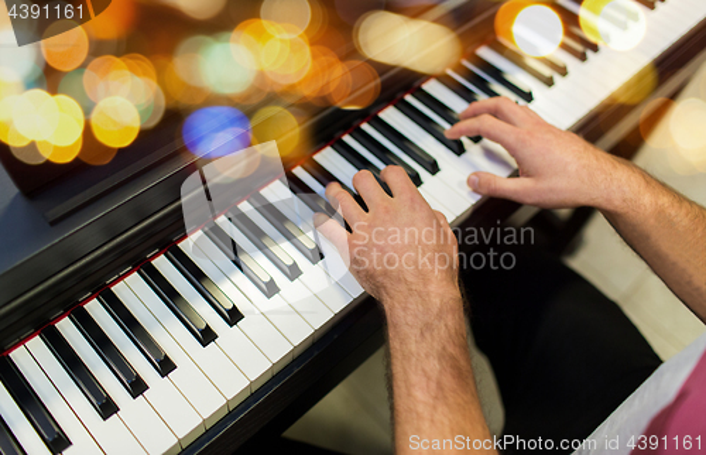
longest extent of the white piano key seen at (181,359) (centimetres): 13.6
the black piano key seen at (79,372) estimated length (centimetres): 8.6
width (the white piano key seen at (181,359)) (centimetres): 2.0
distance between the white piano key seen at (181,359) and the black piano key seen at (79,372) (centimetres): 7.9
depth at the black piano key seen at (79,372) (centimetres): 55.4
distance from camera to the white piano key seen at (181,359) (centimetres): 56.9
